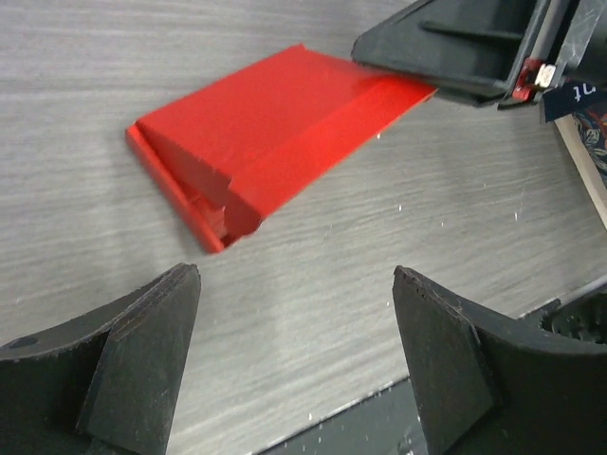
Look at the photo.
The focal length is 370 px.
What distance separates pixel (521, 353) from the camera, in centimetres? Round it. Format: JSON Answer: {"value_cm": 6}
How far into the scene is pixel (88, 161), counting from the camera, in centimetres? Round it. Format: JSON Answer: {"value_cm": 20}
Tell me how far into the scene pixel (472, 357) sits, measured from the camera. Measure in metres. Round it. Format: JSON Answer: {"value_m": 0.08}
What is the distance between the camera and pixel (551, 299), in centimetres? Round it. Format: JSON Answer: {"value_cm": 39}
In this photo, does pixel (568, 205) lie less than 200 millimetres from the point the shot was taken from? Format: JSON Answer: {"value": false}
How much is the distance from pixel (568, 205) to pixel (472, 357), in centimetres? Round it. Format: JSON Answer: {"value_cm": 44}
